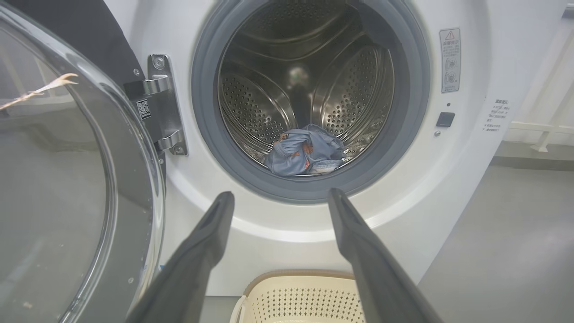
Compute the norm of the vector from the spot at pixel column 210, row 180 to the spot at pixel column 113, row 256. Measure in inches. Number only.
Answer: 6.8
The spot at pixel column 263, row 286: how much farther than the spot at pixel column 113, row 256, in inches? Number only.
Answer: 8.7
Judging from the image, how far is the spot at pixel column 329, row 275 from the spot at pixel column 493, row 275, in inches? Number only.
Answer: 22.0
